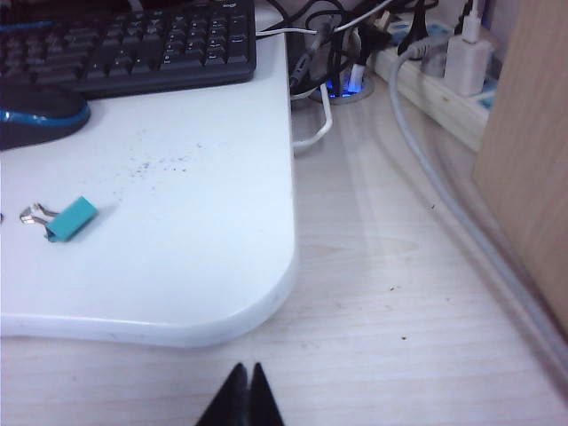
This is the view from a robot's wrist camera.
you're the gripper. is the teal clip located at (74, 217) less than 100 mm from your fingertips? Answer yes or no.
no
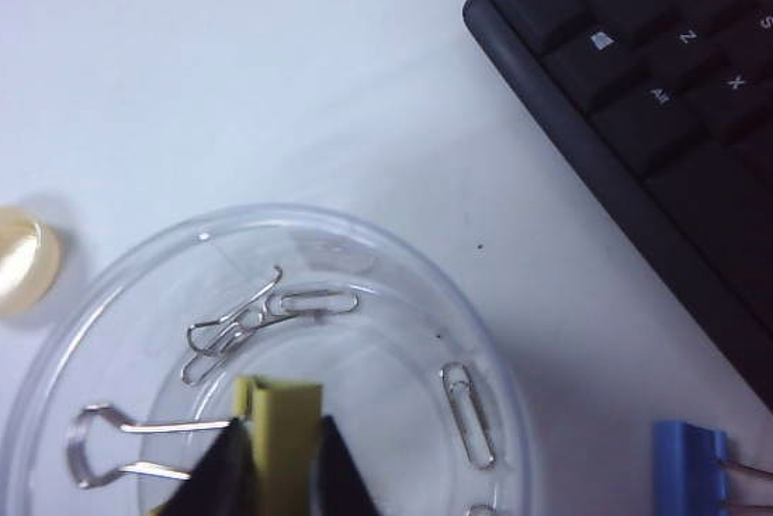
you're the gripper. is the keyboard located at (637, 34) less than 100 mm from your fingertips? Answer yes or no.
no
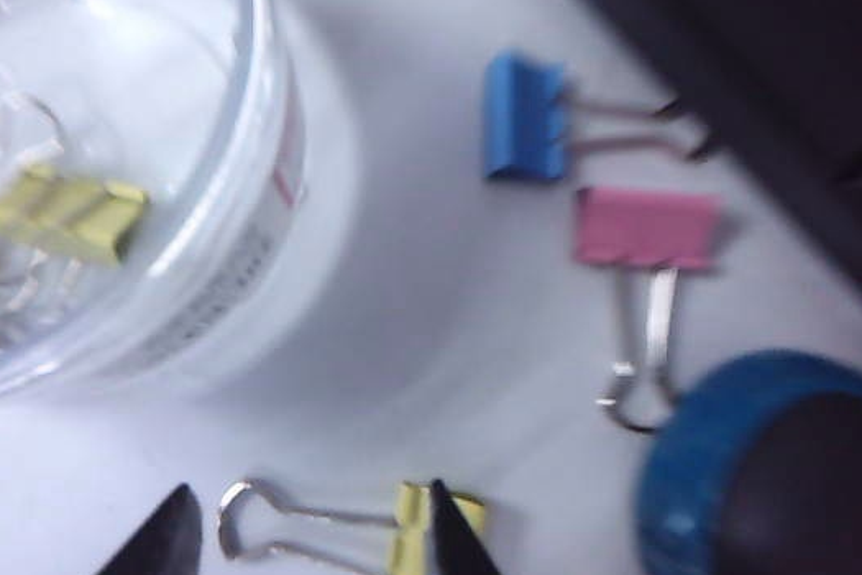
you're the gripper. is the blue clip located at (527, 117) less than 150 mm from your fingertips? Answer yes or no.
yes
